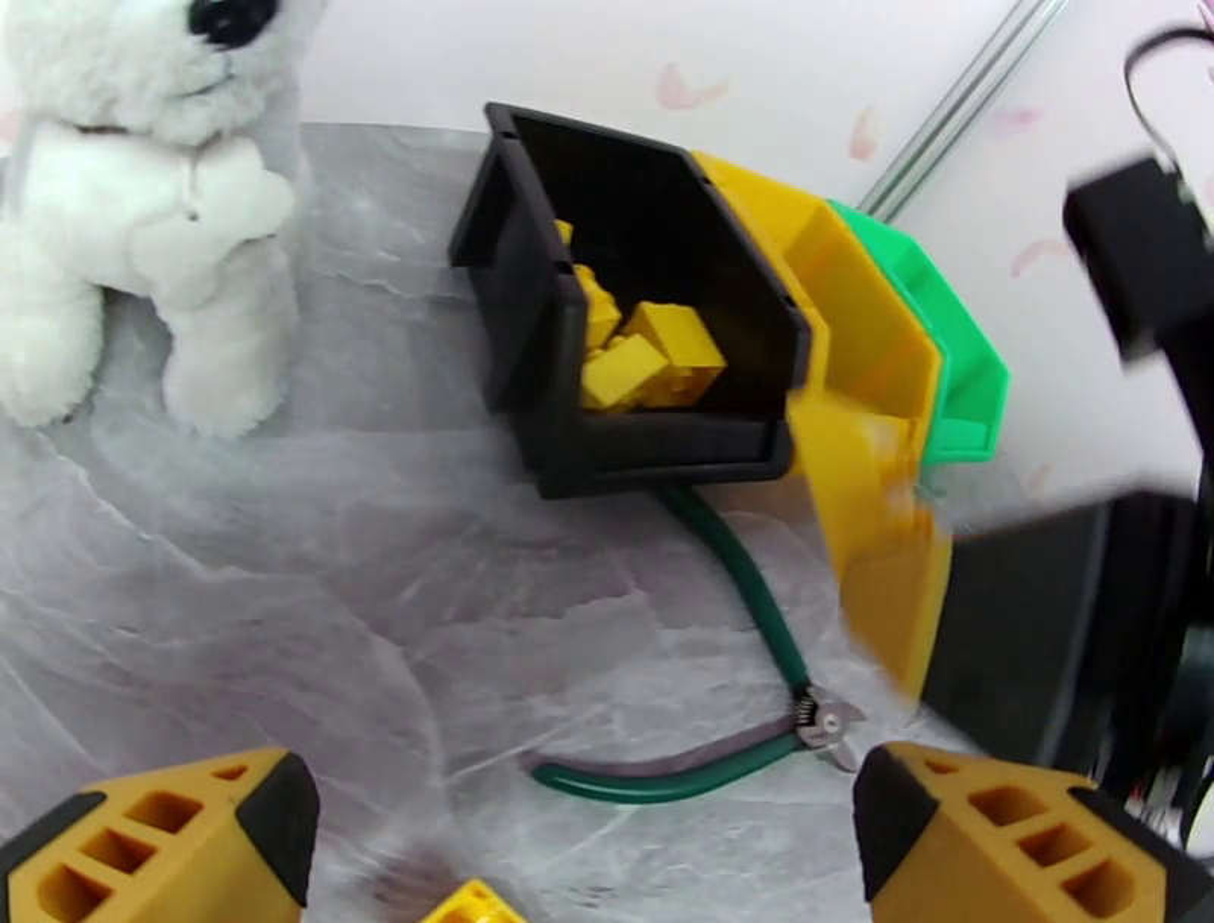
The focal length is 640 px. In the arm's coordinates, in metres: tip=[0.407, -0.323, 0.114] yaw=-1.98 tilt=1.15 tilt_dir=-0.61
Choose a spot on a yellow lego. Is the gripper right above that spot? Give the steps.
Yellow lego: pixel (616, 372)
Spot straight below the gripper: (452, 824)
Error right in the picture: about 0.042 m
Error up in the picture: about 0.170 m
Picture right, in the arm's axes = (cos(yaw), sin(yaw)) = (cos(-1.98), sin(-1.98)) = (-0.398, -0.917)
Picture up, in the arm's axes = (-sin(yaw), cos(yaw)) = (0.917, -0.398)
Move = error right * picture right + error up * picture up = 0.042 * (-0.398, -0.917) + 0.170 * (0.917, -0.398) = (0.139, -0.106) m
Goal = tip + move = (0.407, -0.323) + (0.139, -0.106) = (0.546, -0.429) m
Length of the move = sqrt(0.139^2 + (-0.106)^2) = 0.175 m
Lined up (within 0.02 m)? 0.175 >= 0.02, so no
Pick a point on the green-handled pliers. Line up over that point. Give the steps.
Green-handled pliers: pixel (824, 718)
Spot straight below the gripper: (452, 824)
Error right in the picture: about 0.147 m
Error up in the picture: about 0.043 m
Picture right, in the arm's axes = (cos(yaw), sin(yaw)) = (cos(-1.98), sin(-1.98)) = (-0.398, -0.917)
Picture up, in the arm's axes = (-sin(yaw), cos(yaw)) = (0.917, -0.398)
Move = error right * picture right + error up * picture up = 0.147 * (-0.398, -0.917) + 0.043 * (0.917, -0.398) = (-0.019, -0.152) m
Goal = tip + move = (0.407, -0.323) + (-0.019, -0.152) = (0.388, -0.475) m
Length of the move = sqrt((-0.019)^2 + (-0.152)^2) = 0.153 m
Lined up already (within 0.02 m)? 0.153 >= 0.02, so no
